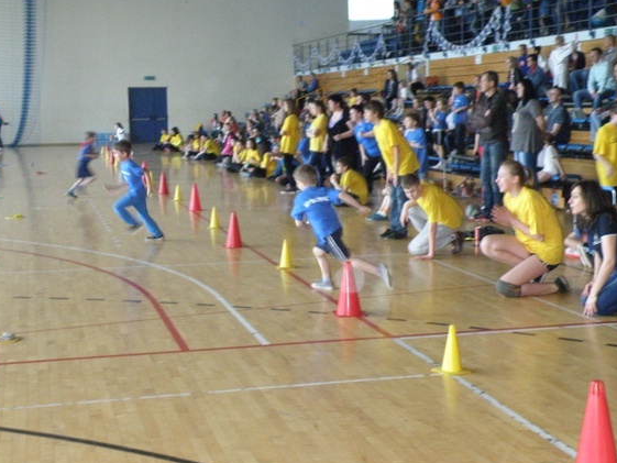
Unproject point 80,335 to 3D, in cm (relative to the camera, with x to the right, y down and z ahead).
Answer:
(-183, 84, 727)

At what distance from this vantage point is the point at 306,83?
35540mm

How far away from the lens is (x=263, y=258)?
35.5 ft

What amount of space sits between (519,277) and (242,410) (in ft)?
13.1

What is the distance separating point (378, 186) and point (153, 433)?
14.7 m

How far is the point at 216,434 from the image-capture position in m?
5.04

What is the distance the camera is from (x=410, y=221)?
12948 mm

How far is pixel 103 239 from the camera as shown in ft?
40.7

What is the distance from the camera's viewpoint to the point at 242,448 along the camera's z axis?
485 cm

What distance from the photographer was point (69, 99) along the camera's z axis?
36.4 m

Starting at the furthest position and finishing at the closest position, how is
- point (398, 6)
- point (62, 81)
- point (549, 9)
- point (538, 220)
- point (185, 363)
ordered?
1. point (62, 81)
2. point (398, 6)
3. point (549, 9)
4. point (538, 220)
5. point (185, 363)

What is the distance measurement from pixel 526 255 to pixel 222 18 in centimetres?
2993

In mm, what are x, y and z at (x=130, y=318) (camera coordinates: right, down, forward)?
(-1546, 754, 7868)

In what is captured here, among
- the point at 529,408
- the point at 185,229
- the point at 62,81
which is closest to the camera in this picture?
the point at 529,408

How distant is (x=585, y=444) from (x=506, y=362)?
6.77 feet

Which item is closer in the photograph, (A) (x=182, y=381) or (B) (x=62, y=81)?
(A) (x=182, y=381)

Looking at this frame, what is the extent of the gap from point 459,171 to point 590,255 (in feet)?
29.6

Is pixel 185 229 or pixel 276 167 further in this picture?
pixel 276 167

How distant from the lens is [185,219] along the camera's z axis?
47.6 ft

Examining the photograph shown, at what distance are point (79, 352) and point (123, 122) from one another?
31.6 meters

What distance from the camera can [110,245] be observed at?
11.8 m

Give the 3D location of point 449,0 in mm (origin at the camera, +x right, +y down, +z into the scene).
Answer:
(3937, -6461, 25444)

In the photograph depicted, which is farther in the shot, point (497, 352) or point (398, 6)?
point (398, 6)
